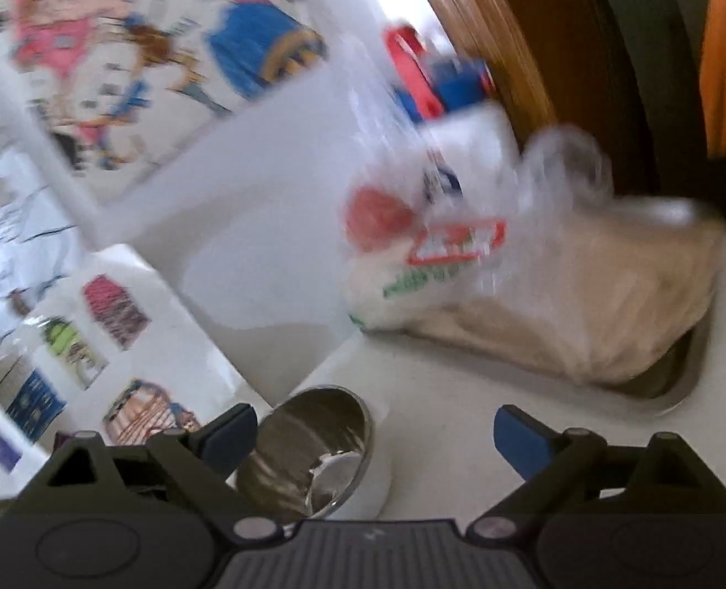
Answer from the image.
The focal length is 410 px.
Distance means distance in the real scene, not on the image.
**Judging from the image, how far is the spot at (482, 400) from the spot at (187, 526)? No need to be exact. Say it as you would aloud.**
twenty-five centimetres

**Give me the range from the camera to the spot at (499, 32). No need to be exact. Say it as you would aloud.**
thirty centimetres

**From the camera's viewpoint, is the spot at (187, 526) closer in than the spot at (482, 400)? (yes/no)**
yes

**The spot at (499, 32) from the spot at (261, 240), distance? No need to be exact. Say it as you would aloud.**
twenty-nine centimetres

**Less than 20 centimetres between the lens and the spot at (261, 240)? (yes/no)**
no

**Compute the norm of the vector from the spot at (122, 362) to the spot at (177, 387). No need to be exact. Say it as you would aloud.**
six centimetres

